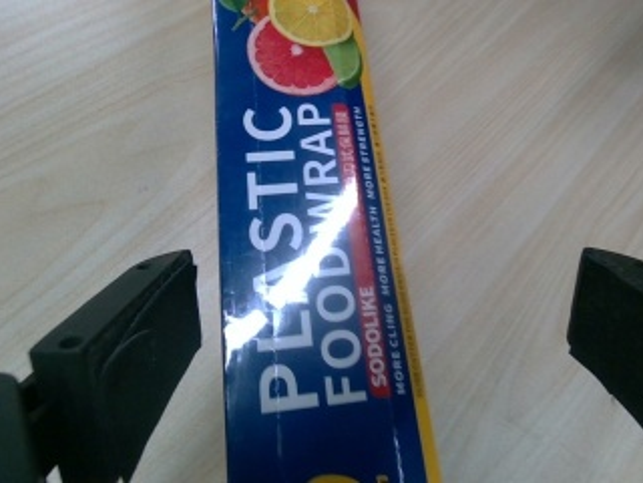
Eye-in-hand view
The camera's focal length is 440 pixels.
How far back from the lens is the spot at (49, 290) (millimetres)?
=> 154
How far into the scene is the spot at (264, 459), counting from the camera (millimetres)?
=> 97
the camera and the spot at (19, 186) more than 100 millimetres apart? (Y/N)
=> Y
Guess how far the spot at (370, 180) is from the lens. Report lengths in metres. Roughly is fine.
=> 0.13
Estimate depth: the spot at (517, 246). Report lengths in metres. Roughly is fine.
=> 0.19
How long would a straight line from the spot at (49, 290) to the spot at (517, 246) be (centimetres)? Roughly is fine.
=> 19
